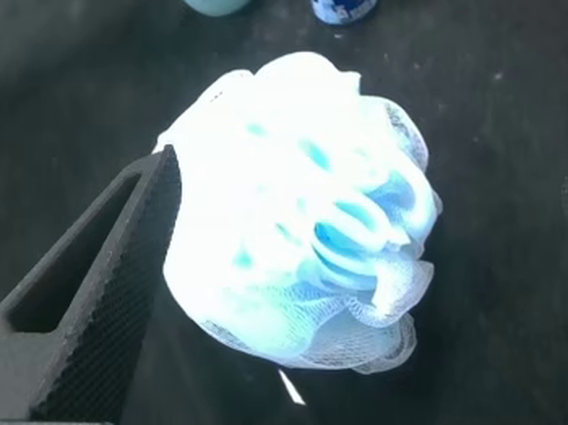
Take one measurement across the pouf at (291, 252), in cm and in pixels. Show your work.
True size ≈ 13.1 cm
Opposite edges: (281, 364), (310, 52)
Size in the image = √((310 - 281)² + (364 - 52)²) = 313 px
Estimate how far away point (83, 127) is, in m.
0.419
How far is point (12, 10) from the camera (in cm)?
54.2
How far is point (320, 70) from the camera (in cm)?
22.5
